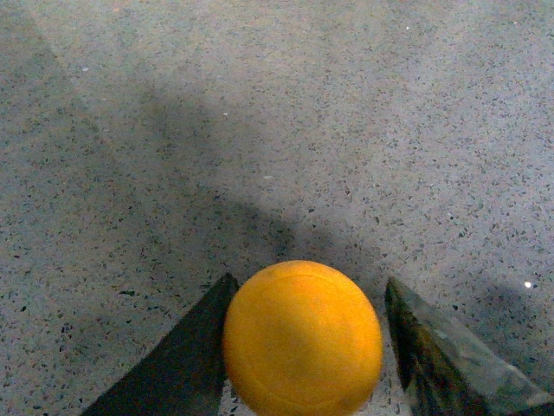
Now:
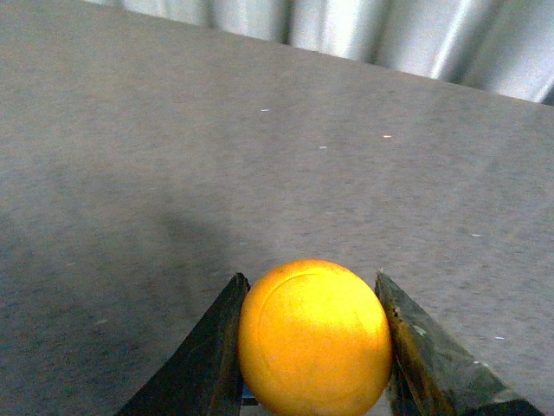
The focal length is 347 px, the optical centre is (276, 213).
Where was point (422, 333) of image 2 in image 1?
on the gripper
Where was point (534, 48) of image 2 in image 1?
out of view
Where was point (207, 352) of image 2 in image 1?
on the gripper
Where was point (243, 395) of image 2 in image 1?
on the gripper
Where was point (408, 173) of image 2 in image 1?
out of view
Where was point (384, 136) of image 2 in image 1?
out of view
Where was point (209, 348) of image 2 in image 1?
on the gripper
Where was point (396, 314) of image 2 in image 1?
on the gripper
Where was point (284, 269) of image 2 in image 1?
moved
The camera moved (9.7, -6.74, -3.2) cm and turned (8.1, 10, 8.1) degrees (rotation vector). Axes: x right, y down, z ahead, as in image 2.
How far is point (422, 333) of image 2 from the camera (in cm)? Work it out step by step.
Match in image 1: it moves with the camera, so can't triangulate
Depth ≈ 7.3 cm
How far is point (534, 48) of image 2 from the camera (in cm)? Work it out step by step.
Match in image 1: out of view, so can't triangulate
Depth ≈ 41.7 cm
